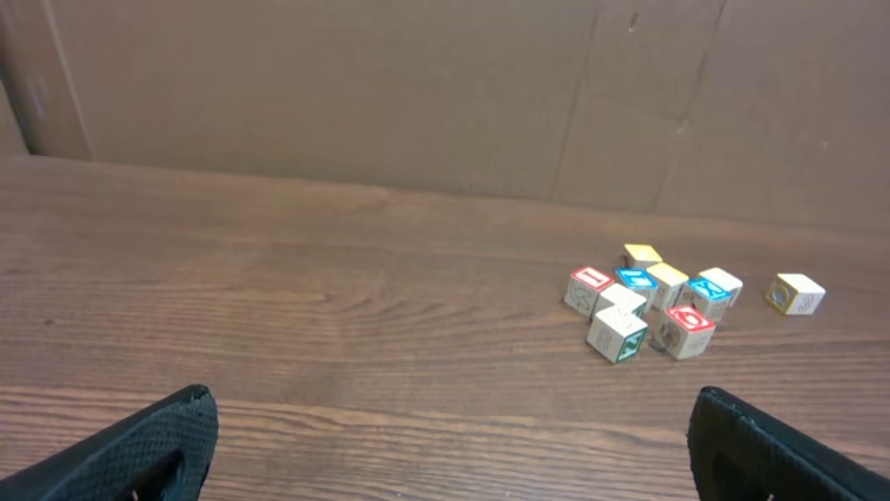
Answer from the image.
Query: If this photo were mirrored horizontally, which would appear on the left, the pale cube at column 796, row 294 or the pale whitish block at column 616, row 334?
Result: The pale cube
Query: If the robot pushed the pale cube at column 796, row 294 sideways toward the pale whitish block at column 616, row 334, would it push to the right or left, as seen by the camera?
Result: Left
